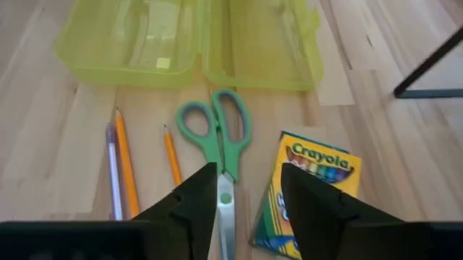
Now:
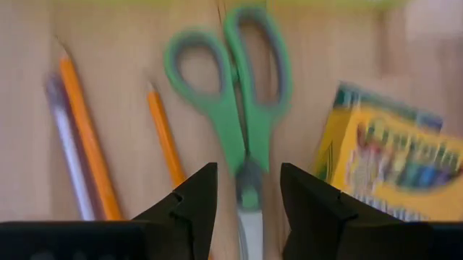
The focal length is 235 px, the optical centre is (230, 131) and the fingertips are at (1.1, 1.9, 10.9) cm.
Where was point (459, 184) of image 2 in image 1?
[352, 178]
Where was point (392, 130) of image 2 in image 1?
[306, 148]
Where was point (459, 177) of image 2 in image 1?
[351, 174]
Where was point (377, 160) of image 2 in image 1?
[299, 166]
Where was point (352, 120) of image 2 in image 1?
[282, 143]
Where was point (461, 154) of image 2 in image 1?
[349, 161]
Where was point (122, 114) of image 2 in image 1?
[148, 147]
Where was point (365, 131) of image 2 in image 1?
[290, 149]
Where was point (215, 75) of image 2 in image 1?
[205, 125]
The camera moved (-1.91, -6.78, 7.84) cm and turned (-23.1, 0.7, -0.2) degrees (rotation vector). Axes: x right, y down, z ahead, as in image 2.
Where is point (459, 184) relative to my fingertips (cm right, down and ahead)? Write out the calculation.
In image 1: (352, 178)
Lens distortion: small
Corrected for the turn = (352, 178) rotated by (23.1, -0.7, 0.2) degrees = (349, 82)
Disparity in x = 349 - 459 = -110 px
Pixels from centre = 349 - 230 = 119 px
Depth = (focal length * move right - pixels from centre * move ahead) / disparity = (235 * (-1.91) - 119 * 7.84) / (-110) = (-448.85 - 932.96) / (-110) = -1381.81 / (-110) = 12.6 cm
Right of the camera = (x - centre x) * depth / focal length = (459 - 230) * 12.6 / 235 = 12.3 cm
Down from the camera = (y - centre y) * depth / focal length = (184 - 131) * 12.6 / 235 = 2.8 cm
From the fingertips = (right, down, depth) - fingertips = (12.3, 2.8, 12.6) - (1.1, 1.9, 10.9) = (11.2, 0.9, 1.7) cm
Is that point where the fingertips would close? no
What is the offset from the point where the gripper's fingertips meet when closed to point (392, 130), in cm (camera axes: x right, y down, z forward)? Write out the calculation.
In image 1: (306, 148)
Lens distortion: small
Corrected for the turn = (306, 148) rotated by (23.1, -0.7, 0.2) degrees = (307, 51)
Disparity in x = 307 - 392 = -85 px
Pixels from centre = 307 - 230 = 77 px
Depth = (focal length * move right - pixels from centre * move ahead) / disparity = (235 * (-1.91) - 77 * 7.84) / (-85) = (-448.85 - 603.68) / (-85) = -1052.53 / (-85) = 12.4 cm
Right of the camera: about 8.7 cm
Down from the camera: about 0.0 cm
From the fingertips = (right, down, depth) - fingertips = (8.7, 0.0, 12.4) - (1.1, 1.9, 10.9) = (7.6, -1.9, 1.5) cm
Is that point where the fingertips would close? no
